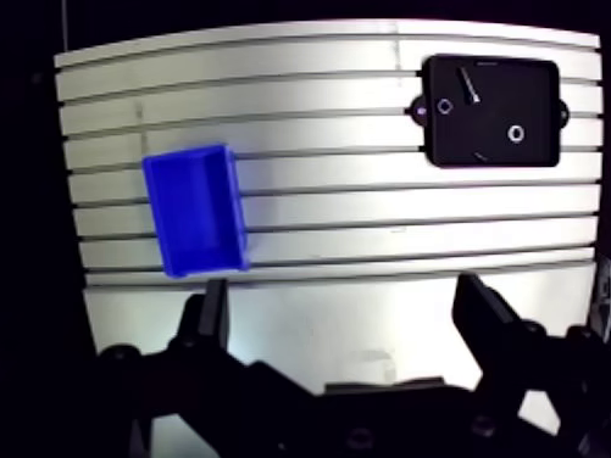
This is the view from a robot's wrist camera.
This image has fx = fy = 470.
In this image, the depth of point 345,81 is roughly 580 mm.
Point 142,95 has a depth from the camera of 579 mm.
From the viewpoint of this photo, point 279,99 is 585 mm away.
